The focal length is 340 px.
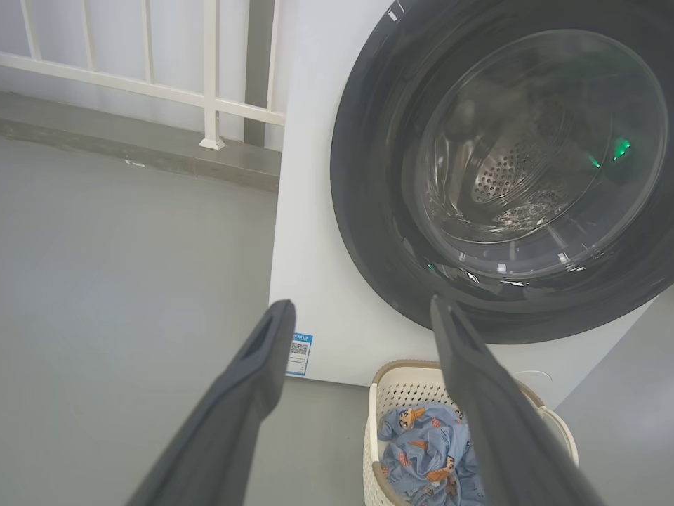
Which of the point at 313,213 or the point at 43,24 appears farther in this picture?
the point at 43,24

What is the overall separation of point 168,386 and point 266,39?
1.014 m

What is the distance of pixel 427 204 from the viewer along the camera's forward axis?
0.457 metres

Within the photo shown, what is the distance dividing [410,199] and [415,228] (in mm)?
40

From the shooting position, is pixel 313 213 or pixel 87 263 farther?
pixel 87 263

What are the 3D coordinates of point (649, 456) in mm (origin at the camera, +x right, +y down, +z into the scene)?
(661, 432, 631)

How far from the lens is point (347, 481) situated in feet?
1.689

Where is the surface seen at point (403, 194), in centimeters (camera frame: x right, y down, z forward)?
(8.4, -7.3, 43.2)

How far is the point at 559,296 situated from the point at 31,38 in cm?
157.4

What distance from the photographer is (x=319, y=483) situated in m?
0.509

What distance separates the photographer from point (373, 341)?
1.864 feet

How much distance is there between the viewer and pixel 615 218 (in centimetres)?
43.0

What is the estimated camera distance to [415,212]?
1.476 ft

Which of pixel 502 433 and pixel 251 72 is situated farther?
pixel 251 72

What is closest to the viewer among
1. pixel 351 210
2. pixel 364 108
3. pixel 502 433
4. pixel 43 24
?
pixel 502 433

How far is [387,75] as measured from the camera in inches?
13.72

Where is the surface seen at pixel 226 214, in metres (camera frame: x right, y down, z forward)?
(-0.332, -0.115, 1.110)

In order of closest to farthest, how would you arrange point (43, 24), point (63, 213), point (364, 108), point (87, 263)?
point (364, 108)
point (87, 263)
point (63, 213)
point (43, 24)

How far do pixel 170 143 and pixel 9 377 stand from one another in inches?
36.52

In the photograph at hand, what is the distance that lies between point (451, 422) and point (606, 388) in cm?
54.7

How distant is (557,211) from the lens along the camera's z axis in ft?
1.561

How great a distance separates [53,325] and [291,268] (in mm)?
485

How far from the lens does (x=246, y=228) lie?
107.1 centimetres
